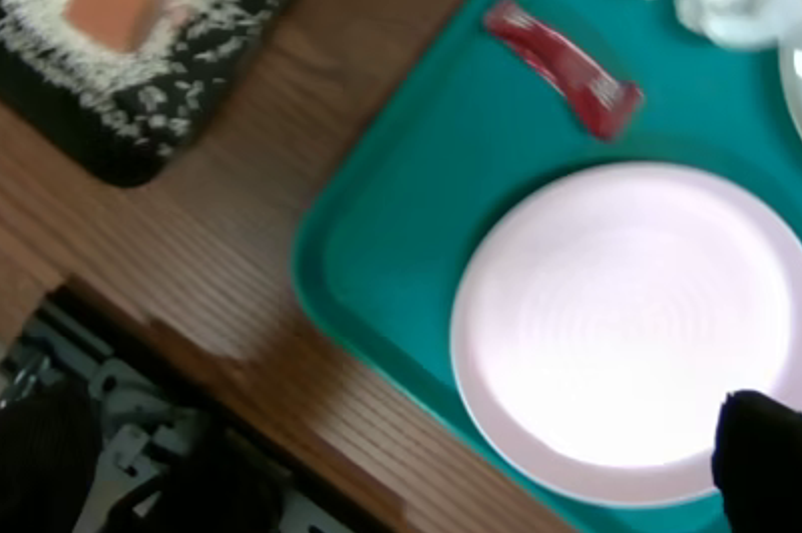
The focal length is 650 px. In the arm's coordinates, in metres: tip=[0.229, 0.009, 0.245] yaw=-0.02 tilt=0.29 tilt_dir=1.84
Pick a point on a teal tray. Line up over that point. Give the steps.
Teal tray: at (476, 135)
Where the gripper would land: (448, 166)
Error right in the image ≈ 0.015 m
Error up in the image ≈ 0.016 m
Image right, in the arm's axes = (cos(yaw), sin(yaw)) = (cos(-0.02), sin(-0.02)) = (1.000, -0.020)
Image up, in the arm's axes = (-sin(yaw), cos(yaw)) = (0.020, 1.000)
Move = error right · image right + error up · image up = 0.015 · (1.000, -0.020) + 0.016 · (0.020, 1.000) = (0.015, 0.016) m
Target = tip + move = (0.229, 0.009) + (0.015, 0.016) = (0.244, 0.025) m
Distance to move = √(0.015² + 0.016²) = 0.022 m
Lined up before moving (within 0.02 m)? 0.022 ≥ 0.02, so no
